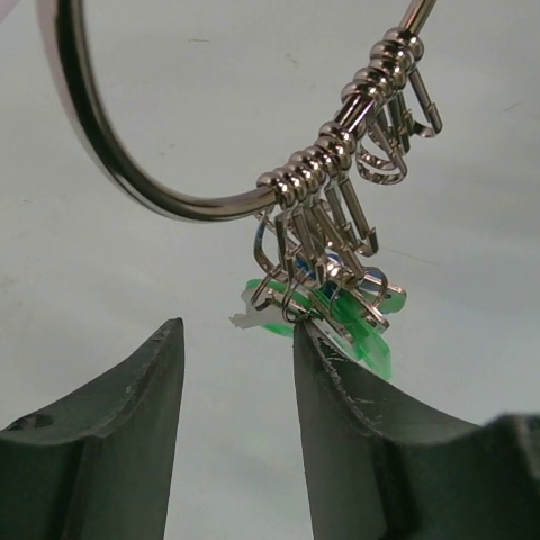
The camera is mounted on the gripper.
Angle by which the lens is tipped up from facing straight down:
29°
